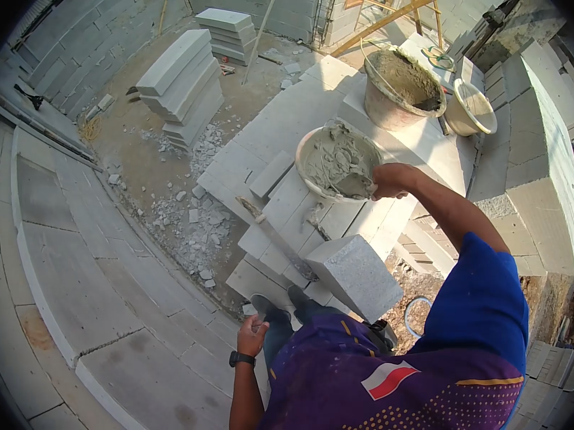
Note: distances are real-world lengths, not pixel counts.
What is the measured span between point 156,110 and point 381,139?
1366 mm

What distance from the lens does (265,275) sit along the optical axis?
52.78 inches

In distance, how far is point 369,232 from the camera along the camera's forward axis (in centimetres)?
81.6

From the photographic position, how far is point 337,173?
2.391 ft

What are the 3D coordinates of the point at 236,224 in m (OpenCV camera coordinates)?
(-0.370, 0.069, 1.599)

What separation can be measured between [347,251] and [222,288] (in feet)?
4.385

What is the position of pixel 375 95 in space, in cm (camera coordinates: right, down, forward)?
(26.5, -36.6, 55.7)

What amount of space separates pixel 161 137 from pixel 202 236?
1040mm

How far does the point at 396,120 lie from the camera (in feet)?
1.928

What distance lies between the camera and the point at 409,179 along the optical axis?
0.355 m

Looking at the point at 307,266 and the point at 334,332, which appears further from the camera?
the point at 307,266

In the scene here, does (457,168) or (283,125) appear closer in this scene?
(457,168)

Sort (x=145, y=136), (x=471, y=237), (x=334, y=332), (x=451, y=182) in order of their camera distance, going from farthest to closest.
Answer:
(x=145, y=136) → (x=451, y=182) → (x=334, y=332) → (x=471, y=237)

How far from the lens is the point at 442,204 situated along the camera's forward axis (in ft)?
0.977

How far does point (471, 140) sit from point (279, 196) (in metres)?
0.907

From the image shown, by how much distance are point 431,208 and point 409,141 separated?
0.472 metres

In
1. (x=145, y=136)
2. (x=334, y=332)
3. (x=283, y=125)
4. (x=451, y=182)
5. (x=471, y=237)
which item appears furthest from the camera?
(x=145, y=136)

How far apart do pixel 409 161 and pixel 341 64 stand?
1.530m

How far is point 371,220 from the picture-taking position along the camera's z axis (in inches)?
32.30

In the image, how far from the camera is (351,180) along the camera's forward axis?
602 mm

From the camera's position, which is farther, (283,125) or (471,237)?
(283,125)

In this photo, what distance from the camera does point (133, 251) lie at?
1.105 meters

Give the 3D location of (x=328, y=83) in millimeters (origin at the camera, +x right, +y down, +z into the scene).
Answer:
(341, -1125, 1614)
